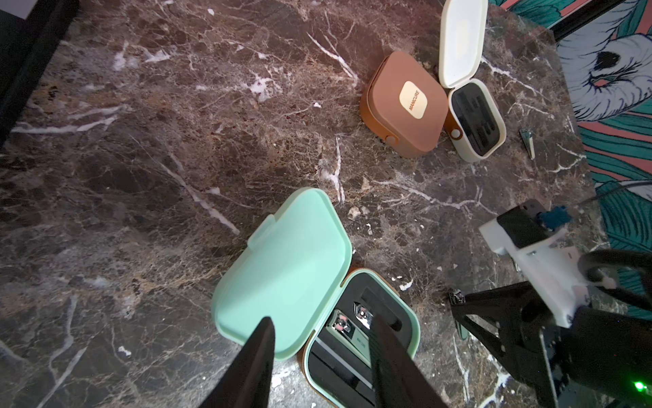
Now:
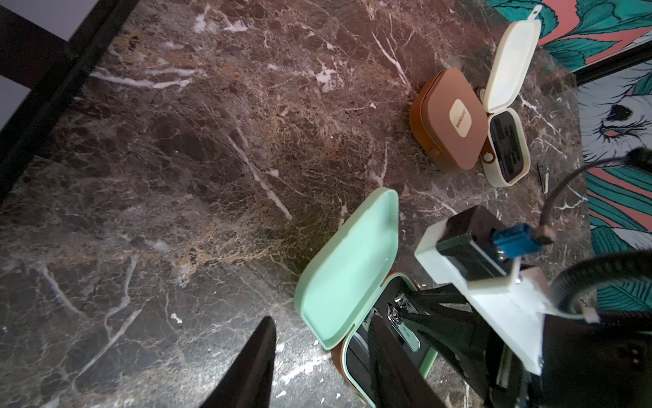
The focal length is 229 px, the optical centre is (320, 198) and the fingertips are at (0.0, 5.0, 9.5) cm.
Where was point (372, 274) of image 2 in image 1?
[329, 276]
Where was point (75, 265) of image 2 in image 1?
[14, 314]
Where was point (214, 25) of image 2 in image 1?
[135, 59]
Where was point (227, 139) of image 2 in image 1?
[160, 166]
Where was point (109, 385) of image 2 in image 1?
out of view
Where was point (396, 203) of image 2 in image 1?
[328, 200]
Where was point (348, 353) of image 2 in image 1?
[312, 361]
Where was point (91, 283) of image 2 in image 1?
[31, 329]
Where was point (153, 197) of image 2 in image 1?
[88, 236]
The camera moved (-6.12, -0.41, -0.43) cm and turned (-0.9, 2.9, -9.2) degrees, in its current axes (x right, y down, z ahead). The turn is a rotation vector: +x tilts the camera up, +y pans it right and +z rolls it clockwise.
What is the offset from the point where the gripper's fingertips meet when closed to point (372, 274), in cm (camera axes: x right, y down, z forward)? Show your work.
Same point in image 1: (329, 276)
Lens distortion: small
Without the rotation = (329, 276) rotated by (0.9, -2.9, 9.2) degrees = (305, 272)
Disparity in x = 305 - 372 = -67 px
Pixels from centre = 305 - 320 = -15 px
Depth = (focal length * move right - pixels from centre * move ahead) / disparity = (229 * (-6.12) - (-15) * (-0.43)) / (-67) = (-1401.48 - 6.45) / (-67) = -1407.93 / (-67) = 21.0 cm
Right of the camera ≈ 4.8 cm
Down from the camera ≈ 6.6 cm
From the fingertips = (right, down, depth) - fingertips = (4.8, 6.6, 21.0) - (0.0, 5.0, 9.5) = (4.8, 1.6, 11.5) cm
Between the fingers? no
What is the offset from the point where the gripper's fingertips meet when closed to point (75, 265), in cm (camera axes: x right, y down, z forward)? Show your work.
Same point in image 1: (14, 314)
Lens distortion: small
Without the rotation = (14, 314) rotated by (0.9, -2.9, 9.2) degrees = (-34, 263)
Disparity in x = -34 - 75 = -109 px
Pixels from centre = -34 - 320 = -354 px
Depth = (focal length * move right - pixels from centre * move ahead) / disparity = (229 * (-6.12) - (-354) * (-0.43)) / (-109) = (-1401.48 - 152.22) / (-109) = -1553.7 / (-109) = 14.3 cm
Right of the camera ≈ -15.3 cm
Down from the camera ≈ 4.0 cm
From the fingertips = (right, down, depth) - fingertips = (-15.3, 4.0, 14.3) - (0.0, 5.0, 9.5) = (-15.3, -1.0, 4.8) cm
Between the fingers? no
